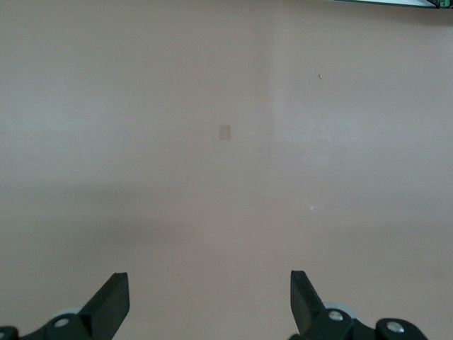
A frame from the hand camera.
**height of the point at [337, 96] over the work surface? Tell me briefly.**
It's 0.0 cm up.

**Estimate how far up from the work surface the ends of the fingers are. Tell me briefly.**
The tips are 41.5 cm up.

